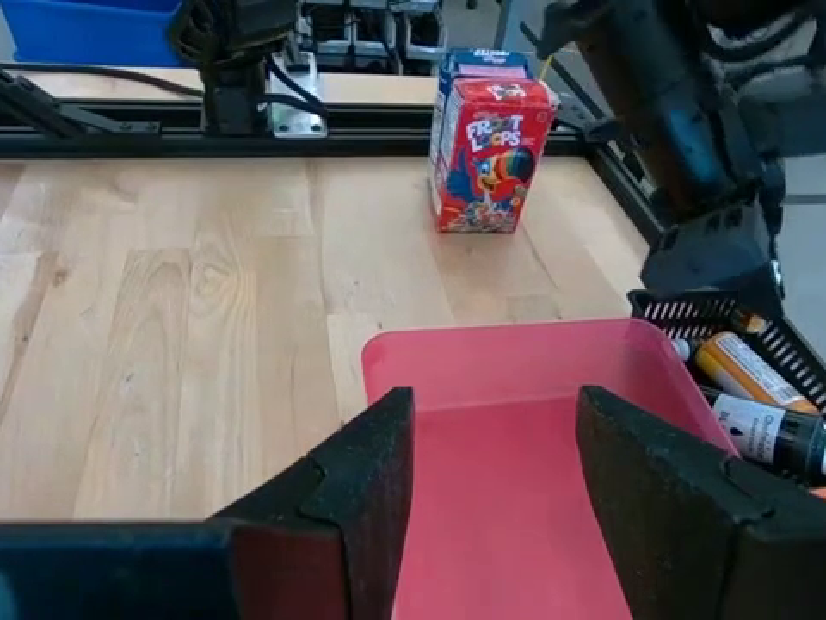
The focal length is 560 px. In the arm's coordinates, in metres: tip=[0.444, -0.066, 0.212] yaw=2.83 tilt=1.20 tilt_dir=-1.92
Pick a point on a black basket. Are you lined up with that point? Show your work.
Black basket: at (747, 388)
Spot straight below the gripper: below the picture
Error right in the picture ≈ 0.209 m
Error up in the picture ≈ 0.165 m
Picture right, in the arm's axes = (cos(yaw), sin(yaw)) = (cos(2.83), sin(2.83)) = (-0.952, 0.307)
Picture up, in the arm's axes = (-sin(yaw), cos(yaw)) = (-0.307, -0.952)
Move = error right × picture right + error up × picture up = 0.209 × (-0.952, 0.307) + 0.165 × (-0.307, -0.952) = (-0.250, -0.093) m
Goal = tip + move = (0.444, -0.066) + (-0.250, -0.093) = (0.194, -0.159) m
Distance to move = √((-0.250)² + (-0.093)²) = 0.267 m
Lined up (within 0.02 m)? 0.267 ≥ 0.02, so no
